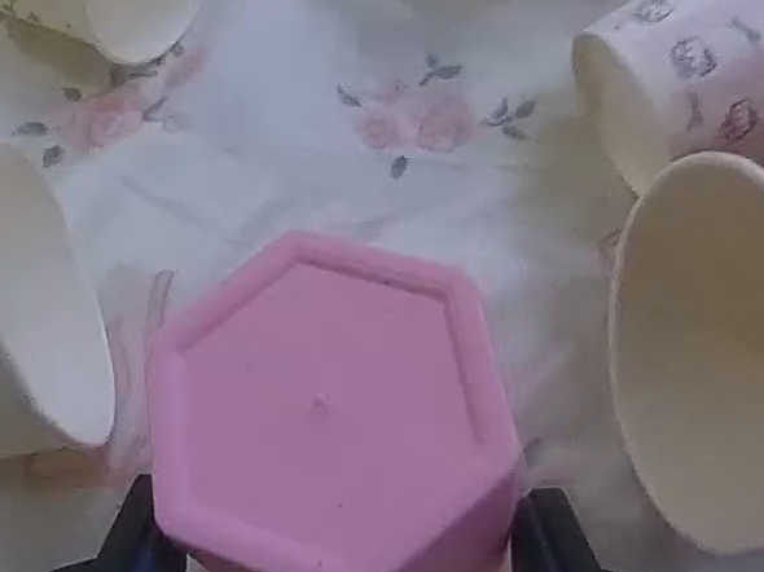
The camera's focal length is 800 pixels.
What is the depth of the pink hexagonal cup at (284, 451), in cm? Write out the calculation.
Actual span: about 4.4 cm
Edges: (154, 459), (518, 439)
Span in pixels = sqrt((518 - 154)^2 + (459 - 439)^2) = 365 px
Distance from the camera = focal length * actual span / span in pixels = 800 * 4.4 / 365 = 9.6 cm
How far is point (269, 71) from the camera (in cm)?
22.6
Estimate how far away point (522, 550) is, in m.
0.11
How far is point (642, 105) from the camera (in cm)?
18.1
